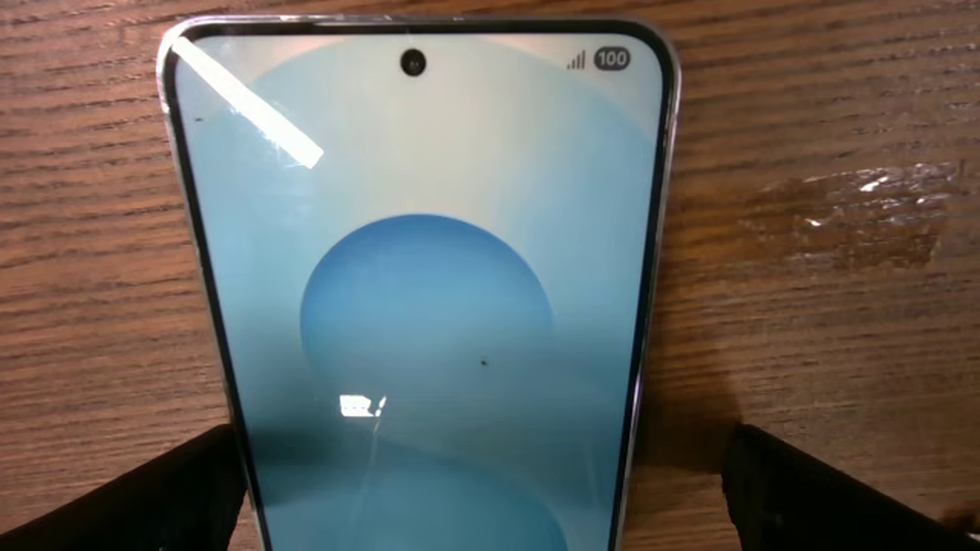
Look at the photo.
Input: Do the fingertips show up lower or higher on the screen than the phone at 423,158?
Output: lower
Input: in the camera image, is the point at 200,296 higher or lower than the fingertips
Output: higher
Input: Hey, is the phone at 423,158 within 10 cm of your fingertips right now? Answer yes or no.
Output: yes
